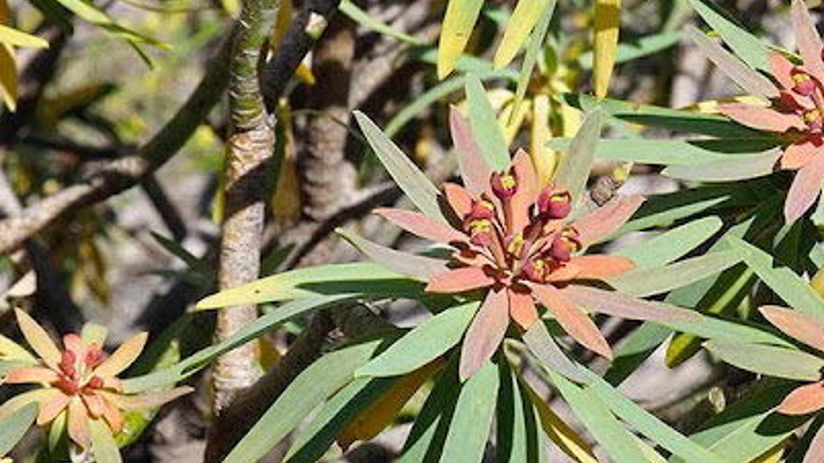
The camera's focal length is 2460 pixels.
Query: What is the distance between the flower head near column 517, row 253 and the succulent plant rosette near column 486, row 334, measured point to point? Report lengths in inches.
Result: Close to 1.1 in.
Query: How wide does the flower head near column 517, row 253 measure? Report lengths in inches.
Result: I'd say 3.3 in.
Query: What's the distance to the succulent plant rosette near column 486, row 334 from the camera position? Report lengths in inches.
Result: I'd estimate 26.8 in.
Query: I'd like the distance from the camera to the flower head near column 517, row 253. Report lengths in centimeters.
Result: Depth: 69.8 cm.
